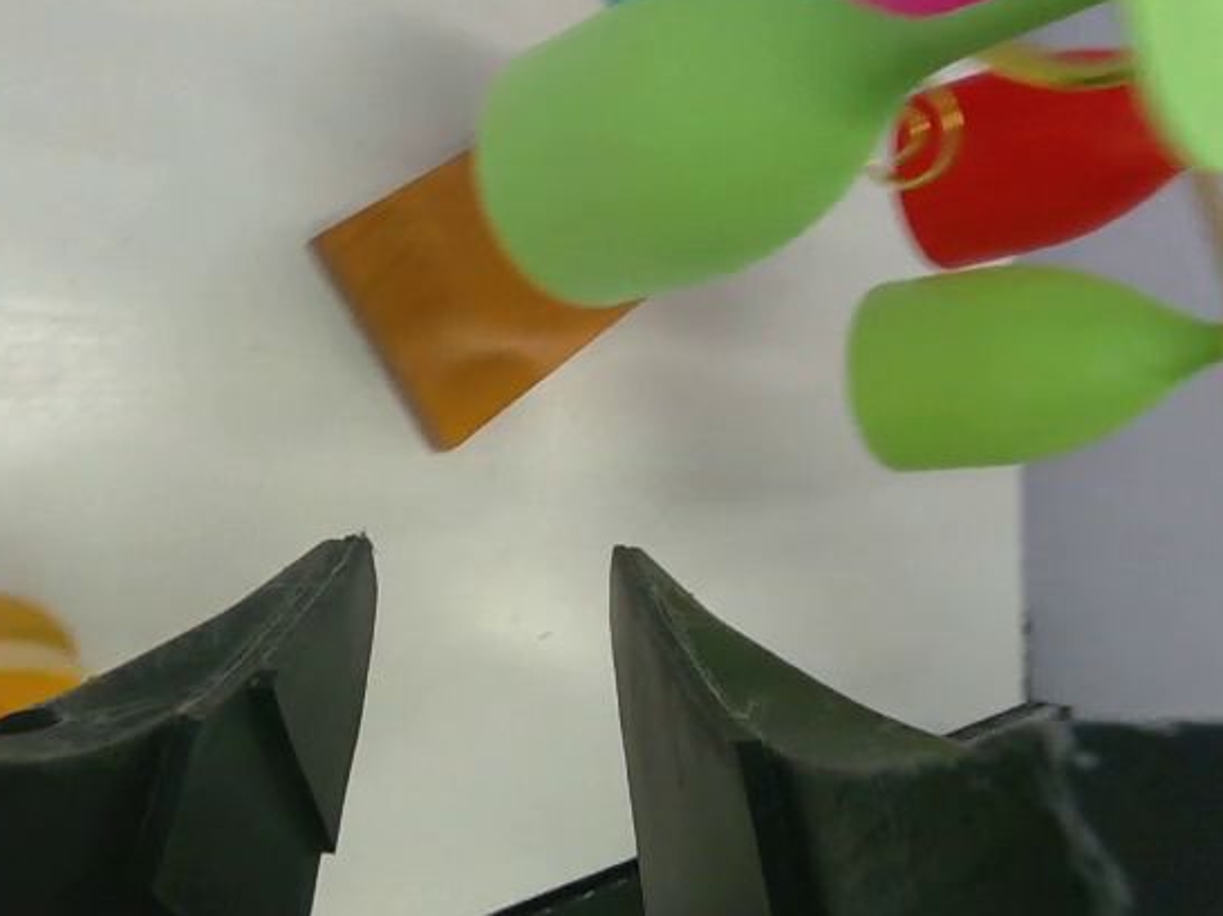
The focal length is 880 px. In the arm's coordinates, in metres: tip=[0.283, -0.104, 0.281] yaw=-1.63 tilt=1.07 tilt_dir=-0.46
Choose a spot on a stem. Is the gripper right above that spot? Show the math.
Stem: at (950, 36)
Going straight down, the gripper lands at: (141, 522)
Error right in the image ≈ 0.083 m
Error up in the image ≈ 0.102 m
Image right, in the arm's axes = (cos(yaw), sin(yaw)) = (cos(-1.63), sin(-1.63)) = (-0.059, -0.998)
Image up, in the arm's axes = (-sin(yaw), cos(yaw)) = (0.998, -0.059)
Move = error right × image right + error up × image up = 0.083 × (-0.059, -0.998) + 0.102 × (0.998, -0.059) = (0.097, -0.089) m
Target = tip + move = (0.283, -0.104) + (0.097, -0.089) = (0.380, -0.193) m
Distance to move = √(0.097² + (-0.089)²) = 0.132 m
Lined up (within 0.02 m)? 0.132 ≥ 0.02, so no
